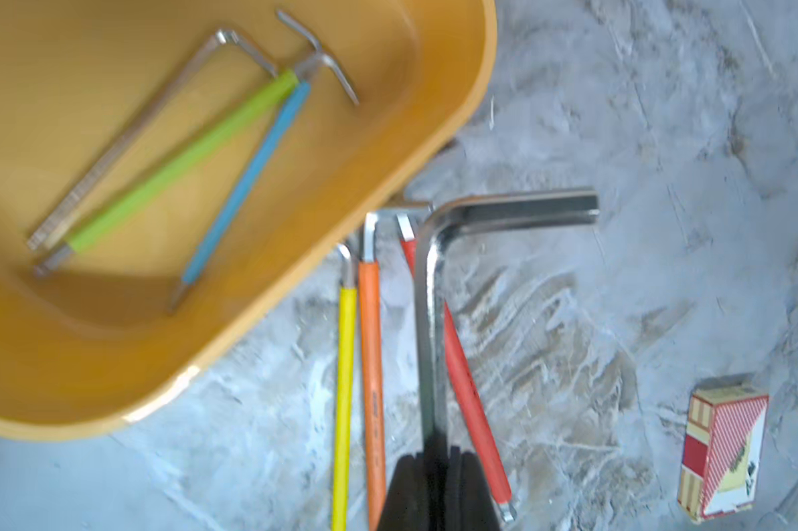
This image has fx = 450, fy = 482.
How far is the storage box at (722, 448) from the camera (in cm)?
33.8
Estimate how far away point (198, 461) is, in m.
0.235
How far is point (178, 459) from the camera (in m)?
0.231
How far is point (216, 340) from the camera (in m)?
0.165
